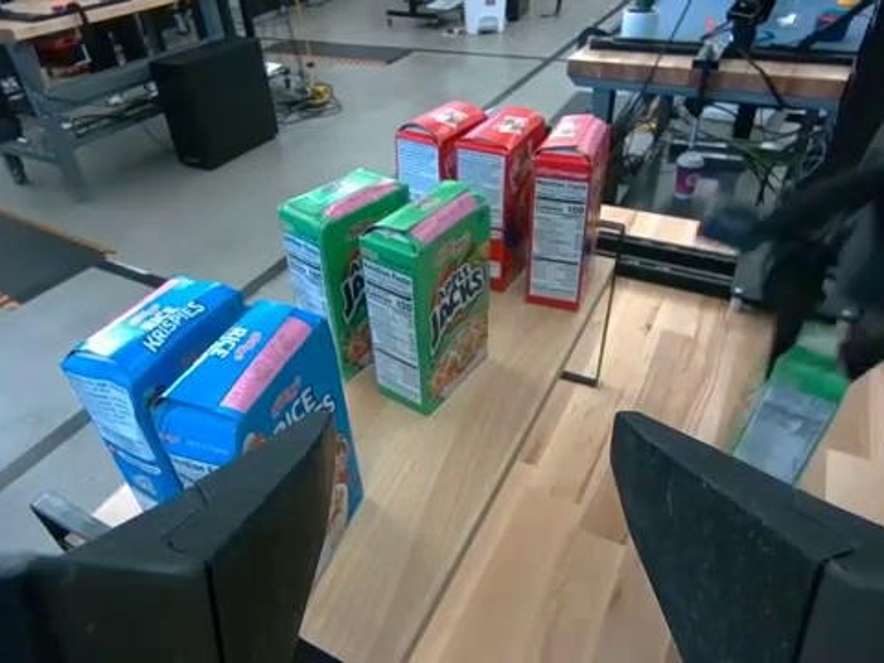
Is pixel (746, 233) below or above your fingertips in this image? above
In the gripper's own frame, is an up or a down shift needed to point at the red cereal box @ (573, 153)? up
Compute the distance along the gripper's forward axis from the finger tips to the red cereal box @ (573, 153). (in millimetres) 310
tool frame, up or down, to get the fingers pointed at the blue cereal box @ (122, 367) down
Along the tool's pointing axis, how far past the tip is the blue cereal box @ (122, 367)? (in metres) 0.123
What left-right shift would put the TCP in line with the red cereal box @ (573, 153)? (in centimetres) right: 8.4
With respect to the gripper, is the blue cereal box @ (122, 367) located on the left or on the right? left
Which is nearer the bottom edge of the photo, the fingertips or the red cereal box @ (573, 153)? the fingertips
